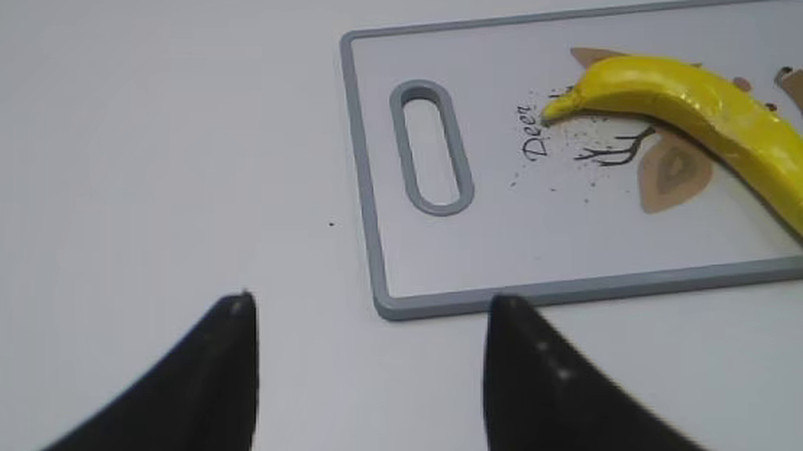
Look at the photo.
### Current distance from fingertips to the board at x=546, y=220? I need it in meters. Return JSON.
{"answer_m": 0.301}

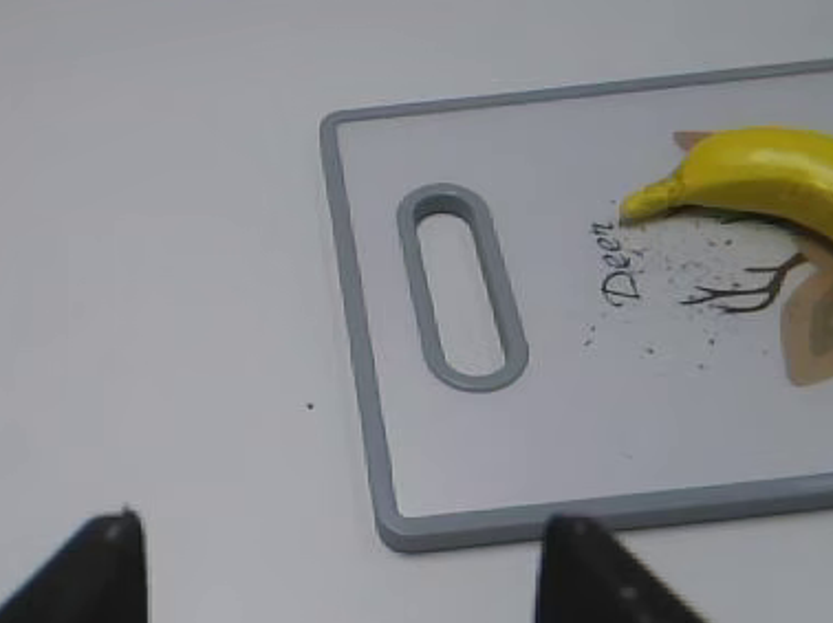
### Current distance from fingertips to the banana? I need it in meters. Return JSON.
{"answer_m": 0.372}

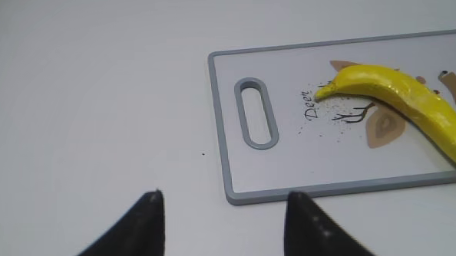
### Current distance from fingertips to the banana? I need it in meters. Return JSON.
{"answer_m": 0.366}

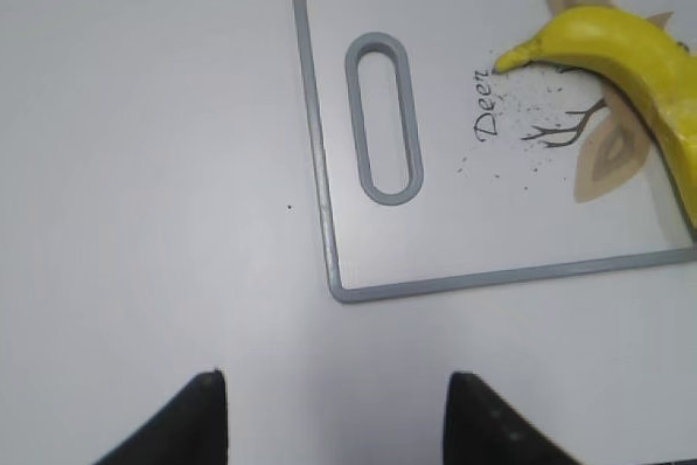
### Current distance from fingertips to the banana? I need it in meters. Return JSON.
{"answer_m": 0.314}

